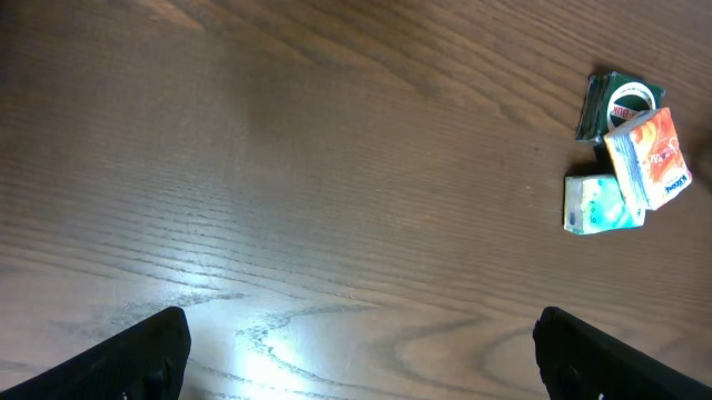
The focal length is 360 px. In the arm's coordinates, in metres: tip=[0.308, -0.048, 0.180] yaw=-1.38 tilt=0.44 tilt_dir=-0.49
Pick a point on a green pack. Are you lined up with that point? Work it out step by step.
Green pack: at (621, 96)
Where the gripper would land: (285, 216)
Offset right in the picture ≈ 0.288 m
Offset up in the picture ≈ 0.101 m
Picture right, in the arm's axes = (cos(yaw), sin(yaw)) = (cos(-1.38), sin(-1.38)) = (0.190, -0.982)
Picture up, in the arm's axes = (-sin(yaw), cos(yaw)) = (0.982, 0.190)
Move = offset right × picture right + offset up × picture up = 0.288 × (0.190, -0.982) + 0.101 × (0.982, 0.190) = (0.154, -0.264) m
Goal = tip + move = (0.308, -0.048) + (0.154, -0.264) = (0.462, -0.312) m
Distance to move = √(0.154² + (-0.264)²) = 0.306 m
Lined up (within 0.02 m)? 0.306 ≥ 0.02, so no
